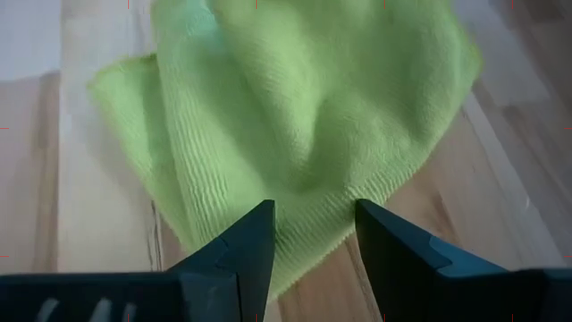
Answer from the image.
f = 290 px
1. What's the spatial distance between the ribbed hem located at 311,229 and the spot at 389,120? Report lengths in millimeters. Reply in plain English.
It comes to 60mm.
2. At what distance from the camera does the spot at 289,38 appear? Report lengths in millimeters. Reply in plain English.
It's 139mm away.
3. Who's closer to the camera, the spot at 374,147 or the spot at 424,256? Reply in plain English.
I'd say the spot at 424,256.
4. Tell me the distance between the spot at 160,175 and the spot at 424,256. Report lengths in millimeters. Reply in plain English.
~108mm
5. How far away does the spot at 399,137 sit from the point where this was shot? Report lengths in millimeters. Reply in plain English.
128mm from the camera.
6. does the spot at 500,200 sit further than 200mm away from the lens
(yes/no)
no
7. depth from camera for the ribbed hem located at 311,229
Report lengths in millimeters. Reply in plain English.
112mm.
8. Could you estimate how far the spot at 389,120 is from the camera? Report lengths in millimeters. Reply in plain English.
The spot at 389,120 sits about 130mm away.
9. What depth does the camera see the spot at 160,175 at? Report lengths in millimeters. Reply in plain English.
The camera is 127mm from the spot at 160,175.
